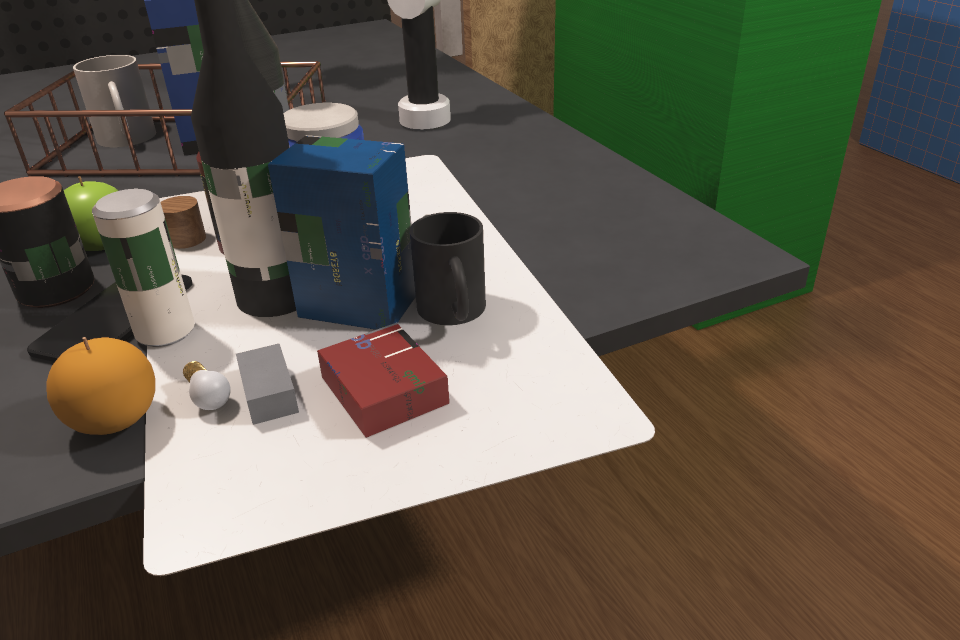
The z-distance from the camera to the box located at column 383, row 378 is 610 millimetres.
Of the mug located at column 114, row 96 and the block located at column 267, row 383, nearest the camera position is the block.
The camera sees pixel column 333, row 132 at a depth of 784 millimetres.
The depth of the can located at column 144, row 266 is 659 millimetres.
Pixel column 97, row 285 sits 804 millimetres from the camera.
